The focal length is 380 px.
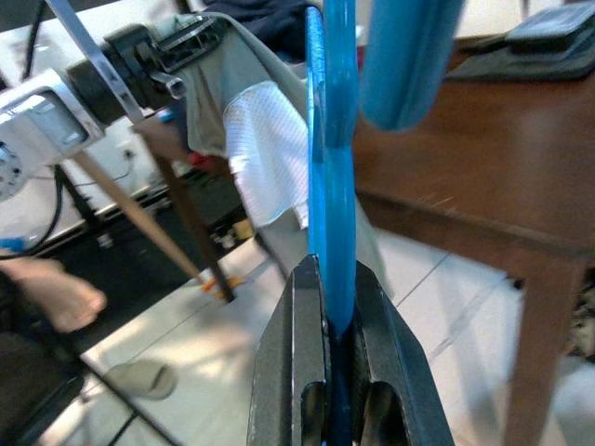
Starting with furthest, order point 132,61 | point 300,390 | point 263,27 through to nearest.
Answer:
point 263,27 → point 132,61 → point 300,390

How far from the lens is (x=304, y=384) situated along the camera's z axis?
0.063 meters

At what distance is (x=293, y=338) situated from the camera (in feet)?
0.231

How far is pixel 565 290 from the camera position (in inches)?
12.50

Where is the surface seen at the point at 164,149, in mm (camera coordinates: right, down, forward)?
(-272, -140, 756)

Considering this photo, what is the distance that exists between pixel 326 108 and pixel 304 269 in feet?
0.120

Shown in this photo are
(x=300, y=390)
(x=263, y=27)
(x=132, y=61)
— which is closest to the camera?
(x=300, y=390)

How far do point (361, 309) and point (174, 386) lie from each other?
48.17 inches

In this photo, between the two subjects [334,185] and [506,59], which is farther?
[506,59]

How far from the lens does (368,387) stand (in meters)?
0.065

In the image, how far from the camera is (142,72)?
0.888 ft

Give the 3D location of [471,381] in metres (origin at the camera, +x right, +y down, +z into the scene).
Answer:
(0.410, 0.389, 0.897)

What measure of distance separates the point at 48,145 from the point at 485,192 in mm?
369

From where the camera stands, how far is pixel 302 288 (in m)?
0.081

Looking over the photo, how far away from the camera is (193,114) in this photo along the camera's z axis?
1.050ft

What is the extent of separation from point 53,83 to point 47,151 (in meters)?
0.046

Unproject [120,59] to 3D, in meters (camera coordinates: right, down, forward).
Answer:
(-0.127, -0.113, 0.265)

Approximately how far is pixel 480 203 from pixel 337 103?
1.066 ft

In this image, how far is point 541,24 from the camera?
0.582 metres

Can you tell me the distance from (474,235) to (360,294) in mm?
308

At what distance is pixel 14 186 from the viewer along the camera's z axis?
0.850 ft

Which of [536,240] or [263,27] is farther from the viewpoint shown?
[263,27]

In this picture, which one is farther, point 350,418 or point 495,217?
point 495,217
